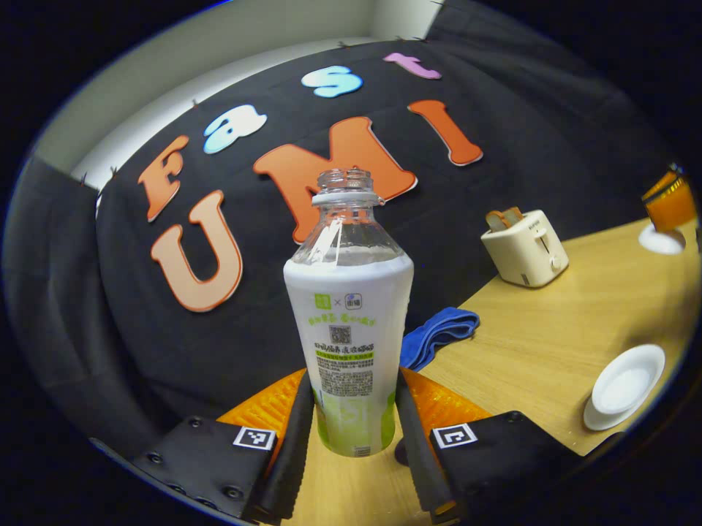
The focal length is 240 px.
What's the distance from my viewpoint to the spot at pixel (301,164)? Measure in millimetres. About 523 millimetres
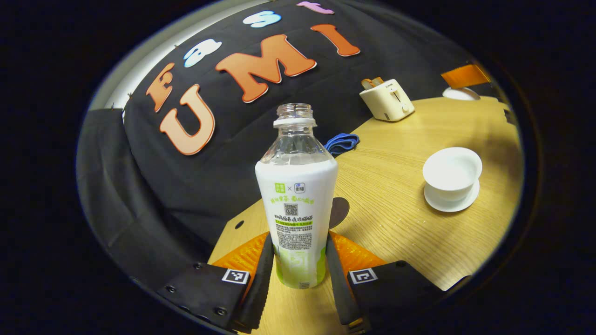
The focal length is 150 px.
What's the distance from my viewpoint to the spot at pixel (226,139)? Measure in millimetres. About 519 millimetres
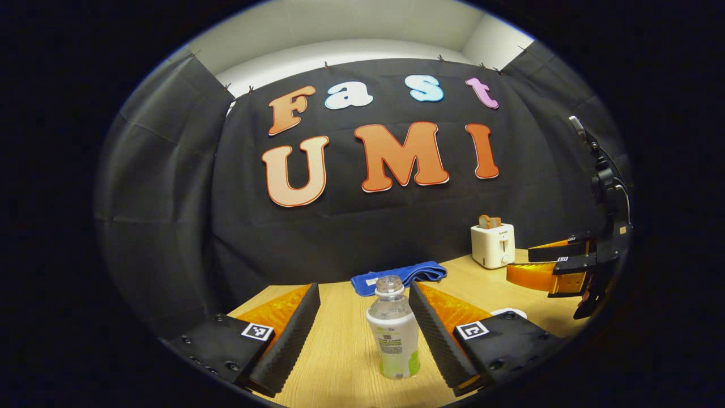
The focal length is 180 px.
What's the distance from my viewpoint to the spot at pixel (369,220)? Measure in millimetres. About 661 millimetres
